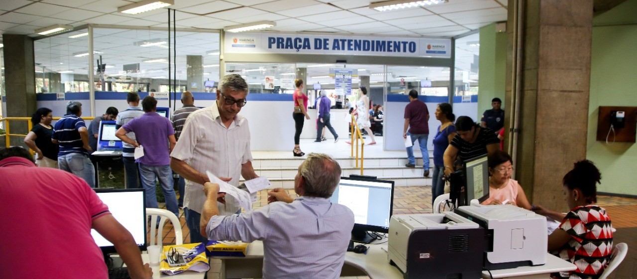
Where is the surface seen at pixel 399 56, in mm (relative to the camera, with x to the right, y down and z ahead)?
(1767, -1810, 8930)

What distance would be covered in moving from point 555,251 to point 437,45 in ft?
24.1

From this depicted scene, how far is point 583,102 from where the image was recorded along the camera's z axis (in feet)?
13.8

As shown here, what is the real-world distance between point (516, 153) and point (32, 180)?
4.33 meters

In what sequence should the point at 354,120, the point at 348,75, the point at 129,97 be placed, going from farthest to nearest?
the point at 348,75
the point at 354,120
the point at 129,97

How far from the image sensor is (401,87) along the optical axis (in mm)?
9484

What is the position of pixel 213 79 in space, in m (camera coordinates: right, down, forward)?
(-2.26, -1.28, 8.83)

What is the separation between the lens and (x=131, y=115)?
5.39m

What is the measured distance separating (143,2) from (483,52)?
625 centimetres

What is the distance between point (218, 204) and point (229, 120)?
0.51 meters

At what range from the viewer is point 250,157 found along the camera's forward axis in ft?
8.92

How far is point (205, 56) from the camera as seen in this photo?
352 inches

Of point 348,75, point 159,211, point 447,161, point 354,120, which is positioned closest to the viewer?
point 159,211

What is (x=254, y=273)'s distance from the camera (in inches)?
103

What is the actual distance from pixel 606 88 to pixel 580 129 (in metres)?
3.34

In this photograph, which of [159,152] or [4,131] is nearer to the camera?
[159,152]

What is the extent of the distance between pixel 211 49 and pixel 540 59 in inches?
260

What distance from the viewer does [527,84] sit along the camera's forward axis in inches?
167

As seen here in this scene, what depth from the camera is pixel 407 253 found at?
196 centimetres

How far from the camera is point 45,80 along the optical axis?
364 inches

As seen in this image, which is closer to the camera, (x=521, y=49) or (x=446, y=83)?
(x=521, y=49)

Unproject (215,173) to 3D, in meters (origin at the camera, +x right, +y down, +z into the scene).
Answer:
(-0.62, 0.20, 2.45)

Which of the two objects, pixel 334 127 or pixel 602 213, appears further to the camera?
pixel 334 127
